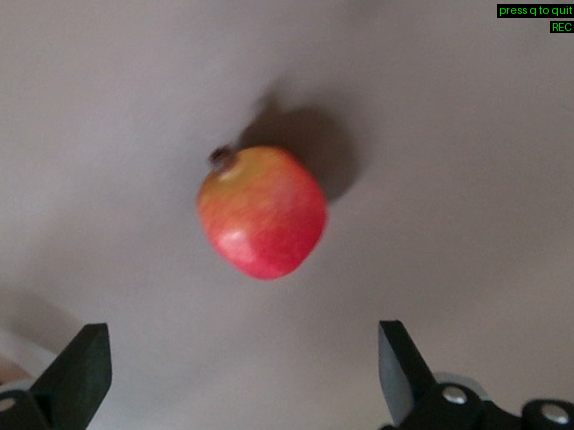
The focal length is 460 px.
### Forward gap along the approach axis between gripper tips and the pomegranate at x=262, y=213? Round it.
Roughly 8 centimeters.

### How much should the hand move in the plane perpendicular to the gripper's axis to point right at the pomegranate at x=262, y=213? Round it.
1 centimeter to the right, then 3 centimeters up.

